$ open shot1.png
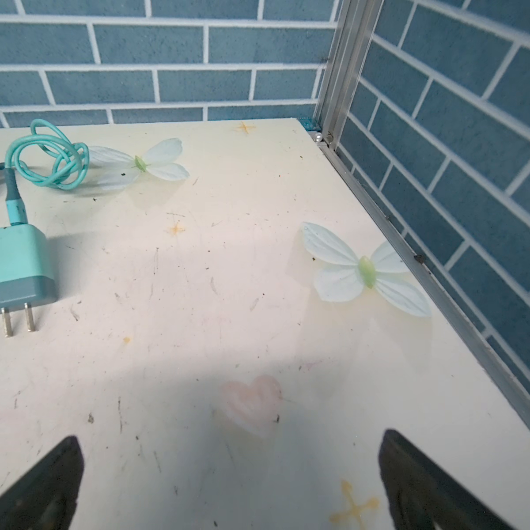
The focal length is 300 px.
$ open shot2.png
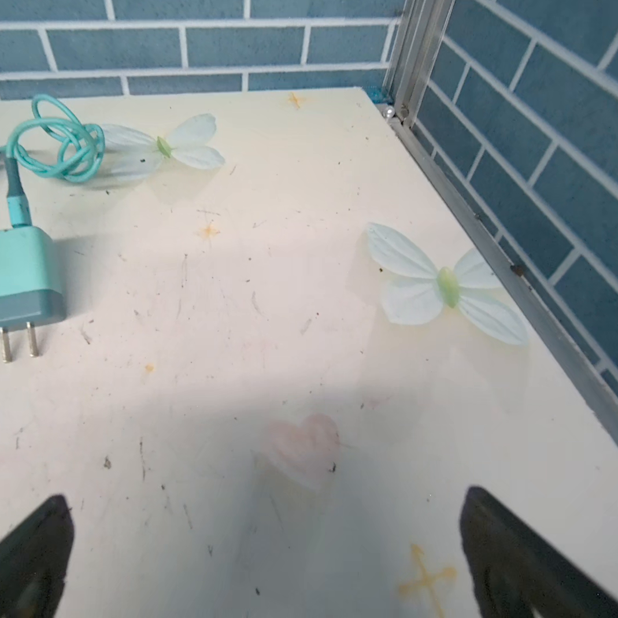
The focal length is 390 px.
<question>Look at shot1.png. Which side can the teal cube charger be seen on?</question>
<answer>Left</answer>
